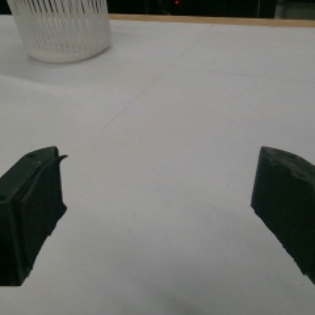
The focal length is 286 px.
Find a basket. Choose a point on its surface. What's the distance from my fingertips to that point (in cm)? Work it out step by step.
Where the fingertips would meet: at (157, 173), depth ≈ 11.2 cm
Basket: at (59, 25), depth ≈ 33.5 cm
Forward = object depth − fingertip depth = 33.5 − 11.2 = 22.3 cm
Right of the fingertips ≈ -9.7 cm
Down from the fingertips ≈ -16.2 cm
Straight-line distance = √(forward² + right² + down²) = √(22.3² + (-9.7)² + (-16.2)²) = 29.2 cm
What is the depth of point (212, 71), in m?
0.31
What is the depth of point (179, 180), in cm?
19.3
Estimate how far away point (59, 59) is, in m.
0.36
